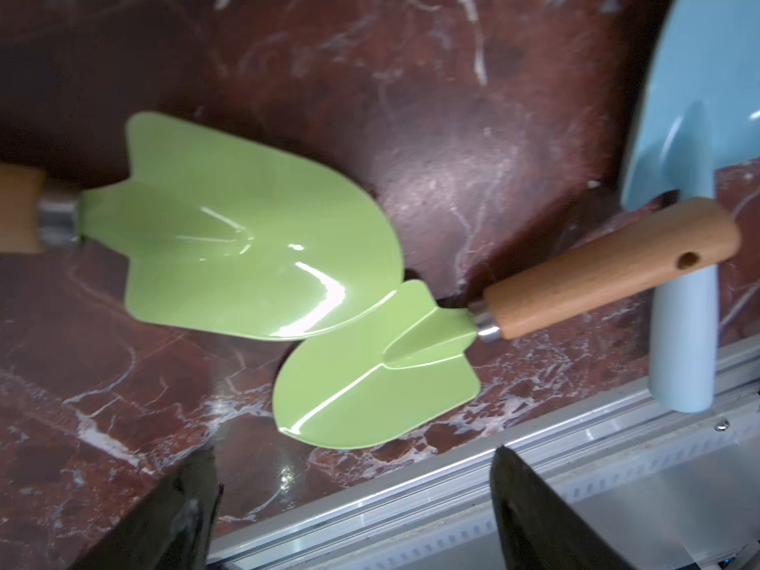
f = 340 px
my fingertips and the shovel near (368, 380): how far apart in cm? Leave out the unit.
7.2
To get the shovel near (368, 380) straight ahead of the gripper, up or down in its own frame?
down
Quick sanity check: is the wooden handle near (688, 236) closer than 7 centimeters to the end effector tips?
No.
